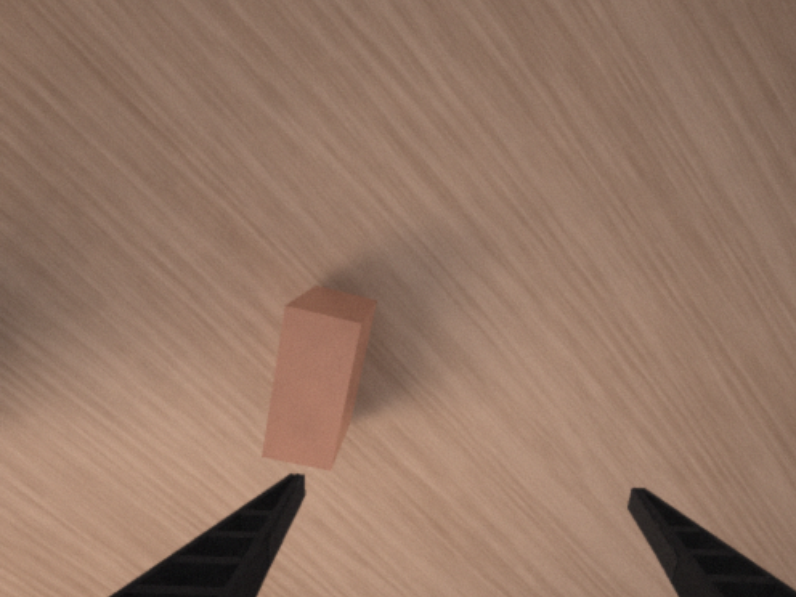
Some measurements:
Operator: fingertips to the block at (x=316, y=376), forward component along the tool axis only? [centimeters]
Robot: 6.6cm
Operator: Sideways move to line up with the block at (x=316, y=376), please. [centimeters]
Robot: left 6.2cm
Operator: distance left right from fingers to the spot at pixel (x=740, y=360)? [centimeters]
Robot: right 15.5cm
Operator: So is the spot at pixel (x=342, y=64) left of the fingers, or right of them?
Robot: left
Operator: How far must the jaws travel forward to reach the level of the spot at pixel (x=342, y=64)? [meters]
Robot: 0.110m
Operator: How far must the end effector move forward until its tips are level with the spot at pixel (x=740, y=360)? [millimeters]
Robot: 113mm
